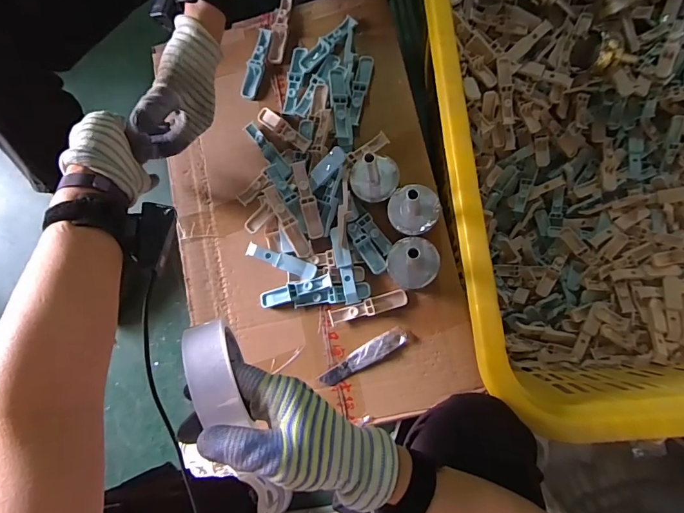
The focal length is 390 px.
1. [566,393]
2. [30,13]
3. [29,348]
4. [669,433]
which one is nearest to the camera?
[29,348]

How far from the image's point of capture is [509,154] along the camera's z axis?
655mm

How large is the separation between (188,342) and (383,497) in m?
0.188

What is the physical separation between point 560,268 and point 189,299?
0.586 meters

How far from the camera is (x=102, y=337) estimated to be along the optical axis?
1.048 ft

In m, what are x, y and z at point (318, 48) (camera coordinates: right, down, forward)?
(-0.032, -0.281, 0.535)

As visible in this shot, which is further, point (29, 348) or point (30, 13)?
point (30, 13)

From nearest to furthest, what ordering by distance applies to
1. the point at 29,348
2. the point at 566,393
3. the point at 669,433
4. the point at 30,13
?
the point at 29,348 → the point at 669,433 → the point at 566,393 → the point at 30,13

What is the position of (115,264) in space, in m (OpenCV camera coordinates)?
(-0.203, 0.007, 0.350)

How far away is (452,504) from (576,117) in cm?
61.8

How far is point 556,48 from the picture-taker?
2.049ft

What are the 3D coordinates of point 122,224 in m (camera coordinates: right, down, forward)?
(-0.209, -0.030, 0.373)

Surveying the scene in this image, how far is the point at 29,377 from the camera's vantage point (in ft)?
0.836

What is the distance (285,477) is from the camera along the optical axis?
26.4cm

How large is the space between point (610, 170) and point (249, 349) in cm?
63.6

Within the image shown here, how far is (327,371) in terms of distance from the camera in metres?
0.493

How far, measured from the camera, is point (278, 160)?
0.526m

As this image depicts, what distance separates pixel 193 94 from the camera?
0.428 m

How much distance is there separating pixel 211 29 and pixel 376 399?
1.540ft

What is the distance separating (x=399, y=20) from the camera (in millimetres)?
911

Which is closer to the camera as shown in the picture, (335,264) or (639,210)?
(335,264)

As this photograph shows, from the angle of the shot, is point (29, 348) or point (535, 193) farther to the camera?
point (535, 193)

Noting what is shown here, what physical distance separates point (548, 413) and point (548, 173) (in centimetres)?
43.4
